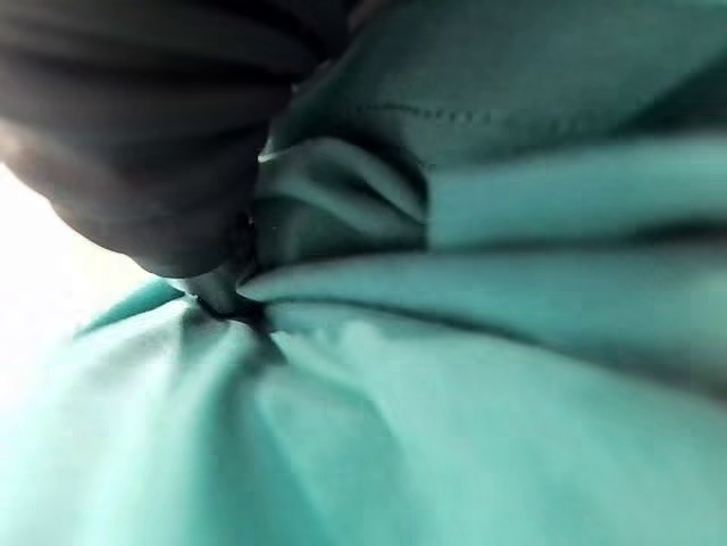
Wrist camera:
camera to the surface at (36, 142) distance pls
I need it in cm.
8.9
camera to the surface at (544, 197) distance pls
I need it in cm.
7.4
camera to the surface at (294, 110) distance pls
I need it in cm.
11.0
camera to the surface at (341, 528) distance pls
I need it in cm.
7.0
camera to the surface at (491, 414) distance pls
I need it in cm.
8.7
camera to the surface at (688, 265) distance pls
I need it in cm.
6.5
